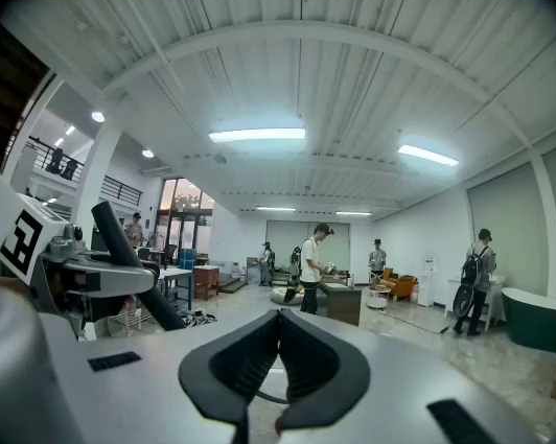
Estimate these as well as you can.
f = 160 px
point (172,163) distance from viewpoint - 2.65 m
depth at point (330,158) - 2.57 m
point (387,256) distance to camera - 4.73 m
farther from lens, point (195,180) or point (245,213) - point (245,213)
